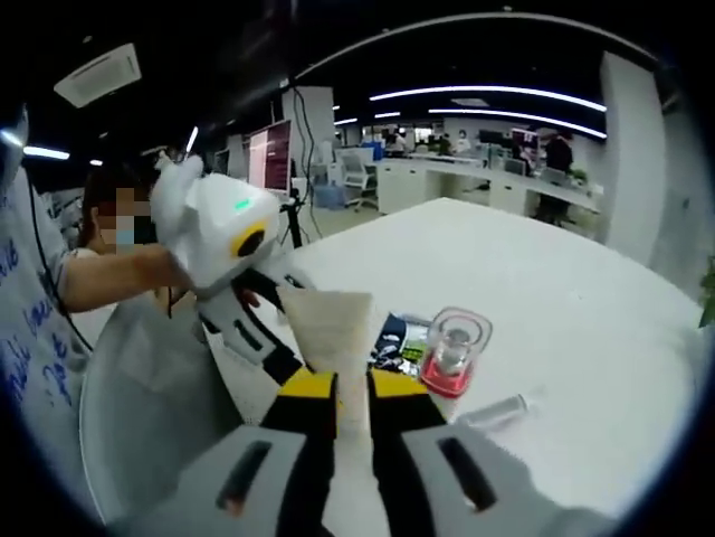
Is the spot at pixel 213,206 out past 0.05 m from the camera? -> yes
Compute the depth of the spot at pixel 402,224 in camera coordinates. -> 0.783 m
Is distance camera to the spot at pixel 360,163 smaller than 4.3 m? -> yes
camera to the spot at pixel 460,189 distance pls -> 3.046 m
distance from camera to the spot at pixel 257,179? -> 0.743 m
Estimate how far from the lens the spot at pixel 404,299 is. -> 0.424 m
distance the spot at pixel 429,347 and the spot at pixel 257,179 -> 0.805 m
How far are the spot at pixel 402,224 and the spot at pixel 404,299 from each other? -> 0.420 m
